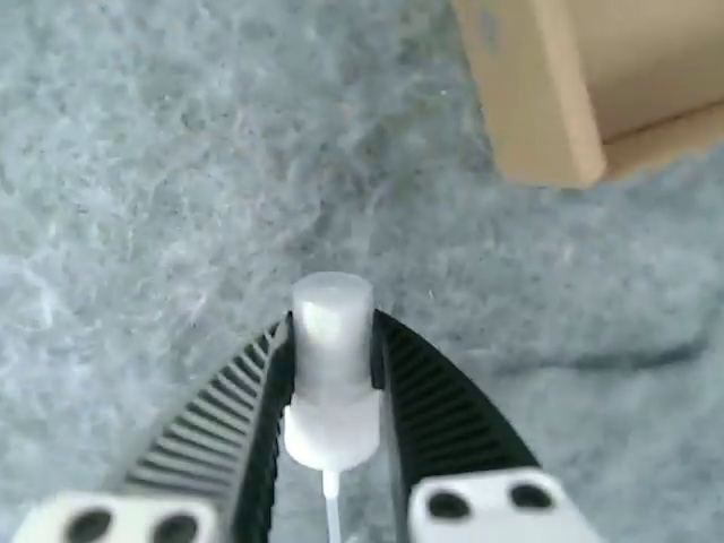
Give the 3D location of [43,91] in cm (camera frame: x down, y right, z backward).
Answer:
(-5.3, -9.2, -14.8)

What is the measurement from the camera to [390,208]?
154 mm

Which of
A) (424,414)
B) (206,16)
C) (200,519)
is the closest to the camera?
(200,519)

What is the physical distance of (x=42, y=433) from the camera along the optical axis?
0.524ft

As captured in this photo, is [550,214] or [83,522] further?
[550,214]

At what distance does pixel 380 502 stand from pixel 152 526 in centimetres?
11.0

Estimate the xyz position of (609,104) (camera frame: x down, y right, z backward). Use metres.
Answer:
(-0.049, 0.073, -0.150)

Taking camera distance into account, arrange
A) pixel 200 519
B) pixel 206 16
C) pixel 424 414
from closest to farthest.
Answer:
pixel 200 519 < pixel 424 414 < pixel 206 16

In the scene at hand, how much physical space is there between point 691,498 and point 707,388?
0.038 metres

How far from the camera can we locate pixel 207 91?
14.9 centimetres

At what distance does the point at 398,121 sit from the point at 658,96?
7.7 centimetres

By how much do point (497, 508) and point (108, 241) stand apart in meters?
0.131

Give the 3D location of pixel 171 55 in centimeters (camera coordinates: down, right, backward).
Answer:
(-6.3, -5.4, -14.8)

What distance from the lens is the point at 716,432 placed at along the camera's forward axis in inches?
6.52

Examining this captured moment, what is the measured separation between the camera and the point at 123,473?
81mm

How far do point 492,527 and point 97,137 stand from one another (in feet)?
0.474

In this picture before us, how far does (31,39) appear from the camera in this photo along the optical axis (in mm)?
146

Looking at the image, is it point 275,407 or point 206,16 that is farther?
point 206,16

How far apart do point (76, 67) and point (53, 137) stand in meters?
0.021

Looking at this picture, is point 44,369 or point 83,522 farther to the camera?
point 44,369

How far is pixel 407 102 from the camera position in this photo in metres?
0.150

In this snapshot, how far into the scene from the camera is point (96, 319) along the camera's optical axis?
0.156 metres

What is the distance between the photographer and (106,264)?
15.4 centimetres
